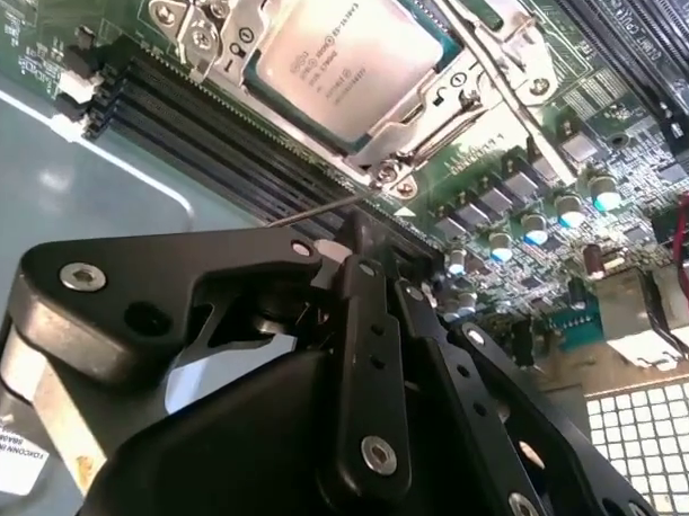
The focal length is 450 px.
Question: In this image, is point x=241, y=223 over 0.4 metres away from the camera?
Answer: No

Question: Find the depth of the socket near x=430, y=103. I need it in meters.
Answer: 0.128 metres

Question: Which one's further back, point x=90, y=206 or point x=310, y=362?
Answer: Point x=90, y=206

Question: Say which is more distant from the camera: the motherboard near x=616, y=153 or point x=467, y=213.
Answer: Point x=467, y=213

